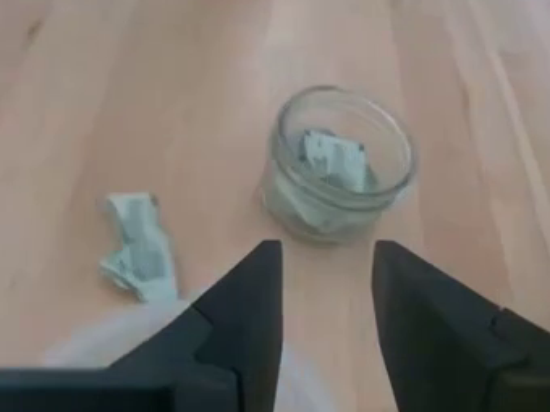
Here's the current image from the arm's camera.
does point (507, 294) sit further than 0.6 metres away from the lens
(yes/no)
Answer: no
